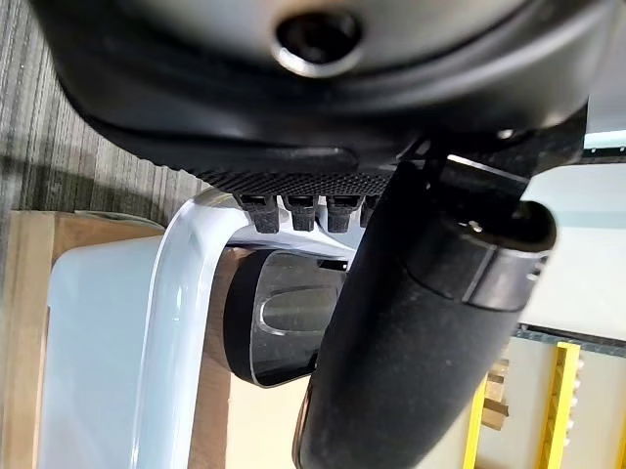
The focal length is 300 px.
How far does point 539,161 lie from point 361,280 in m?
0.041

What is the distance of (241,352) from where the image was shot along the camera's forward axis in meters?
0.249

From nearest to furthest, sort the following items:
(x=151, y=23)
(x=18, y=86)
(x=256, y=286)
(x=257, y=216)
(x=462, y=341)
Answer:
1. (x=151, y=23)
2. (x=462, y=341)
3. (x=257, y=216)
4. (x=256, y=286)
5. (x=18, y=86)

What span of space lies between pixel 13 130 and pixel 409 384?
585mm

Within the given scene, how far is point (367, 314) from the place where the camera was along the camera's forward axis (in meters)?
0.066

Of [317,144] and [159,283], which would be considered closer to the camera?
[317,144]

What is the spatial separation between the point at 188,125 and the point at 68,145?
562mm

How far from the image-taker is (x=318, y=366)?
0.083m

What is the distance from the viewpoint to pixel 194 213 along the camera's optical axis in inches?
5.83

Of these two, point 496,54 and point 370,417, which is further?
point 370,417

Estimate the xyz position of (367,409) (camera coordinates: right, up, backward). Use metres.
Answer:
(0.010, -0.040, -0.072)

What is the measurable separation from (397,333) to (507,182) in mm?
37

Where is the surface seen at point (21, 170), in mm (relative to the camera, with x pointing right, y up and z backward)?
(-424, 104, -406)

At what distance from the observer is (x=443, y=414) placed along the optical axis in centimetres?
6.8

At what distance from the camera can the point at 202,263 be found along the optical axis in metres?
0.149

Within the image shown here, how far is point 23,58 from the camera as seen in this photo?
1.311 ft

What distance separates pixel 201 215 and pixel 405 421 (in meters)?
0.127

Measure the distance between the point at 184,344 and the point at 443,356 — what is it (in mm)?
127

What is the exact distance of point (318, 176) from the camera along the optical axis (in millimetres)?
79

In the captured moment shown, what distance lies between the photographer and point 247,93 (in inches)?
1.81

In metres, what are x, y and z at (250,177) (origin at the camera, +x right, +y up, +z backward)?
(-0.021, 0.019, -0.081)

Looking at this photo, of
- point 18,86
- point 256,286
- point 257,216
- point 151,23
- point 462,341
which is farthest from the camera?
point 18,86

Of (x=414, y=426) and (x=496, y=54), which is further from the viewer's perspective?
(x=414, y=426)
